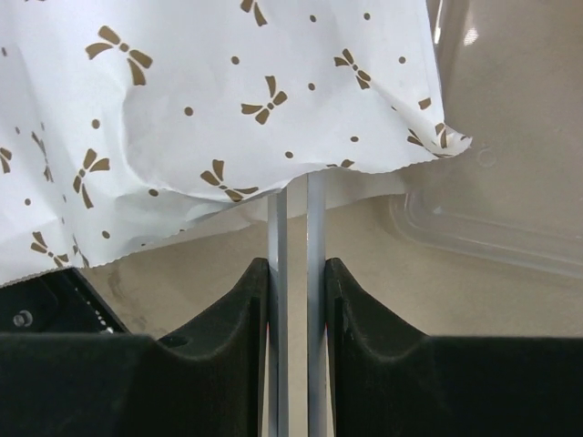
Relative to the camera, pixel (x=206, y=238) sits at a depth of 28.4 cm.
Relative to the camera, pixel (x=424, y=397) sits at a depth of 3.4 cm.
Relative to the camera, pixel (x=353, y=244) sits at a depth of 25.9 cm.
Relative to the camera, pixel (x=422, y=281) sits at a depth of 25.1 cm.
Relative to the camera, pixel (x=549, y=154) sits at a depth of 22.6 cm.
Relative to the camera, pixel (x=520, y=245) sits at a depth of 23.4 cm.
distance from pixel (x=520, y=245) to pixel (x=353, y=244) is roughly 10.2 cm
